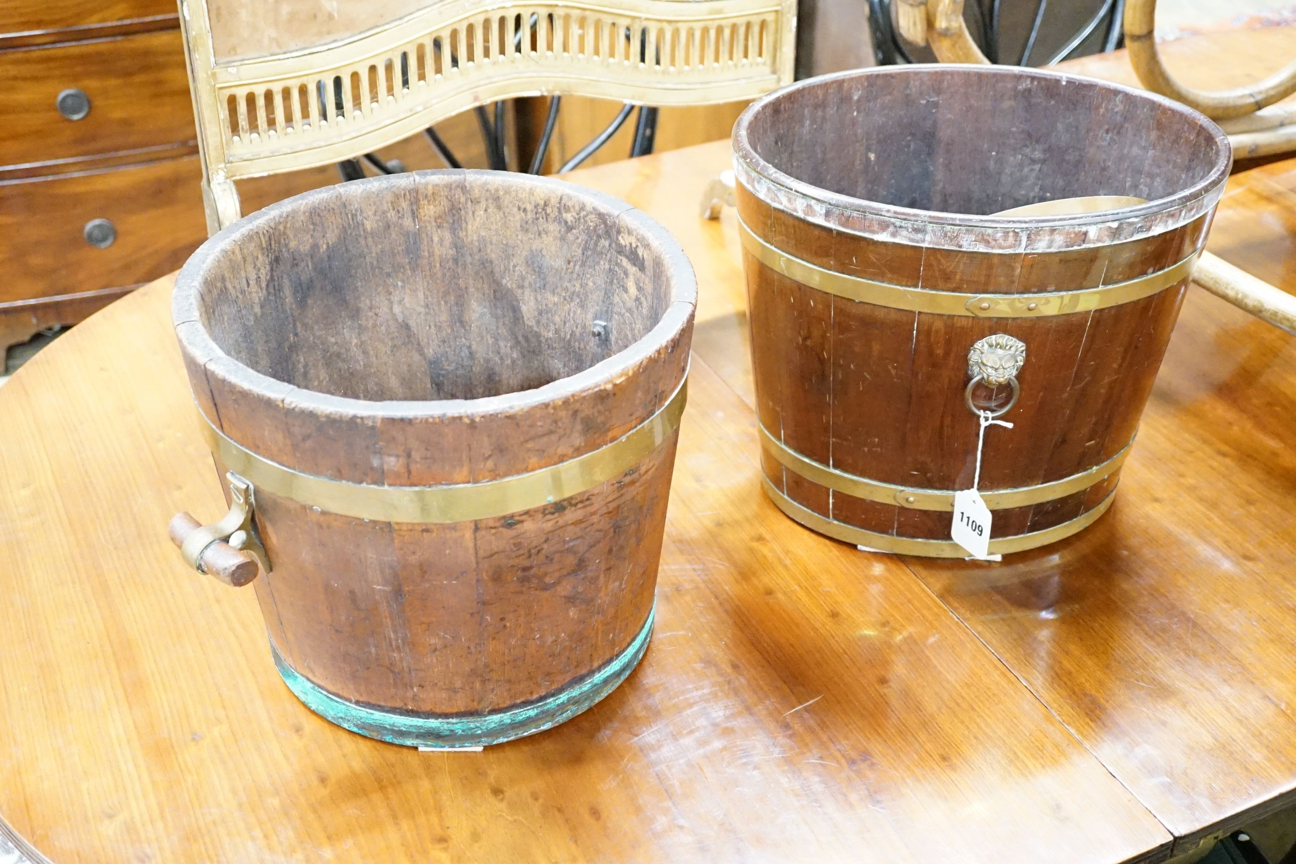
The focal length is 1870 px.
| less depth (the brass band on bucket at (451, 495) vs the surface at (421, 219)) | brass band on bucket at (451, 495) |
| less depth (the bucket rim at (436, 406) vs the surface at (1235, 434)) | bucket rim at (436, 406) |
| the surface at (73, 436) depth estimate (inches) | 70.5 |
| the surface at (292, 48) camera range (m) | 1.834 |
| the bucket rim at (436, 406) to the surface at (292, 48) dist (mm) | 738 |
